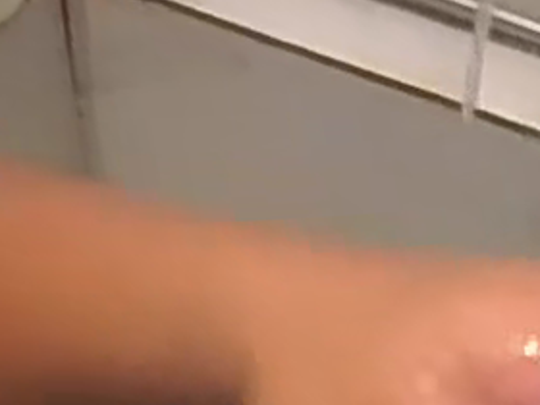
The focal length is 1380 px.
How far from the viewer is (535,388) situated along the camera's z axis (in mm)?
230

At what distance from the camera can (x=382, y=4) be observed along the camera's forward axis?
1032 mm

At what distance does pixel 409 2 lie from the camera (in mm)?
1025

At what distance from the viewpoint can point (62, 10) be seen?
1.093m

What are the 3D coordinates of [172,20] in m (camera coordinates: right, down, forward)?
(-0.073, -0.136, 1.035)

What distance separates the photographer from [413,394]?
9.11 inches

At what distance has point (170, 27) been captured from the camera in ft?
3.417

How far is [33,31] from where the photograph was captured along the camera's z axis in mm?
1109

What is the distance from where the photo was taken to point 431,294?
9.93 inches

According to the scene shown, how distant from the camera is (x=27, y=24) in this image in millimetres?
1107

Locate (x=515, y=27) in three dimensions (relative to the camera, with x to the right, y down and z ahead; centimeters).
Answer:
(16.8, -11.9, 95.4)
